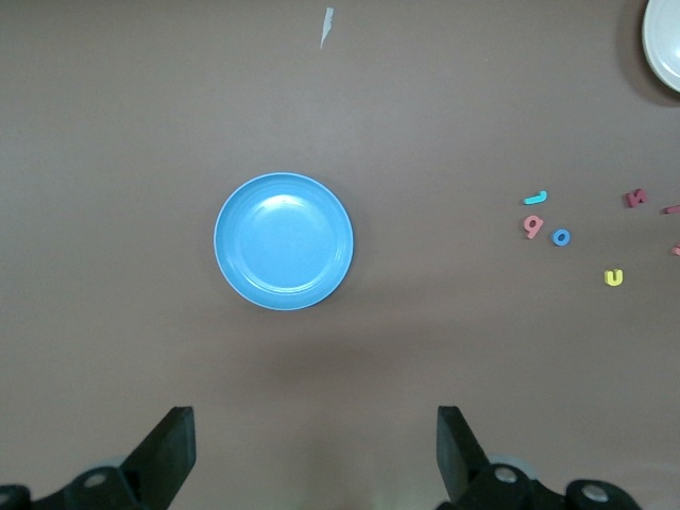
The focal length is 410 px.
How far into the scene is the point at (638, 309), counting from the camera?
Looks like 0.640 meters.
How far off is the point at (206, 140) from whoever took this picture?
That's 0.584 meters.
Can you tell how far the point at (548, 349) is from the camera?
It's about 0.645 meters away.
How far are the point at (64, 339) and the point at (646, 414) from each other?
Somewhere around 0.932 meters.
